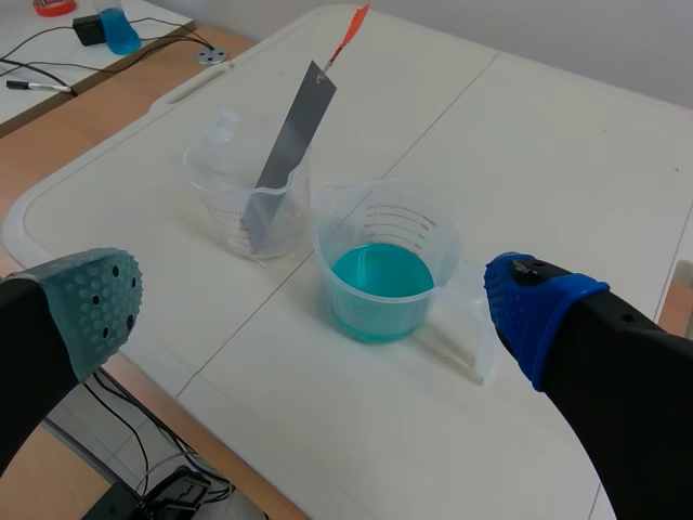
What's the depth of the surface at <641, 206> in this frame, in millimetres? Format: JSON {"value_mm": 414}
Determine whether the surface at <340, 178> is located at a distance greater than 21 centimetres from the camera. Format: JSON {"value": true}
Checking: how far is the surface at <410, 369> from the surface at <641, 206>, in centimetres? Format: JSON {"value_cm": 29.4}
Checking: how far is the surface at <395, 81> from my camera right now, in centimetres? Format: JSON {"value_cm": 52.5}
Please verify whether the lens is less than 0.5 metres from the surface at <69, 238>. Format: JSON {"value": true}
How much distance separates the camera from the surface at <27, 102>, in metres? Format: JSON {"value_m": 0.832}
